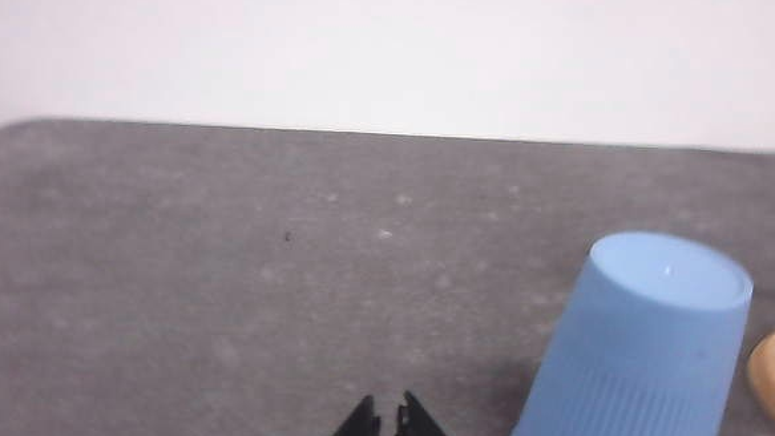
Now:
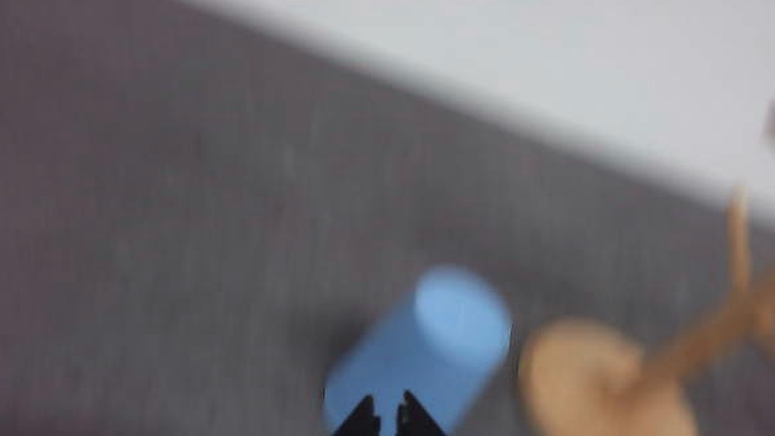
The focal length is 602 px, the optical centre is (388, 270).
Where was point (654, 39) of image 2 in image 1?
[733, 20]
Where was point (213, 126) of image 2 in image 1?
[301, 225]
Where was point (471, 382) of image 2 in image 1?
[714, 344]
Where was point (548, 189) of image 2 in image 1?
[681, 199]
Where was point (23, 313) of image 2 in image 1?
[126, 432]
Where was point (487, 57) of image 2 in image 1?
[559, 101]
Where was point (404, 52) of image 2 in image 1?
[473, 125]
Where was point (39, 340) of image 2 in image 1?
out of view
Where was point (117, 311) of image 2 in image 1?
[232, 410]
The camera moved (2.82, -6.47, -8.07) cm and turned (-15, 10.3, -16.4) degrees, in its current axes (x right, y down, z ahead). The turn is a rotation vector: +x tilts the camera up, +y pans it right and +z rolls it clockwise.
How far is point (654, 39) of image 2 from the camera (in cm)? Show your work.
Same point in image 1: (733, 20)
Lens distortion: small
Corrected for the turn = (733, 20) rotated by (15, -10.3, 16.4) degrees = (714, -49)
Parallax in y = -49 − 39 = -88 px
Pixels from centre = -49 − 270 = -319 px
Depth = (focal length × move down − pixels from centre × move ahead) ÷ parallax = (602 × (-6.47) − (-319) × (-8.07)) ÷ (-88) = (-3894.94 − 2574.33) ÷ (-88) = -6469.27 ÷ (-88) = 73.5 cm
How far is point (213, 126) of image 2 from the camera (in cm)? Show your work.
Same point in image 1: (301, 225)
Lens distortion: small
Corrected for the turn = (301, 225) rotated by (15, -10.3, 16.4) degrees = (220, 13)
Parallax in y = 13 − 126 = -113 px
Pixels from centre = 13 − 270 = -257 px
Depth = (focal length × move down − pixels from centre × move ahead) ÷ parallax = (602 × (-6.47) − (-257) × (-8.07)) ÷ (-113) = (-3894.94 − 2073.99) ÷ (-113) = -5968.93 ÷ (-113) = 52.8 cm
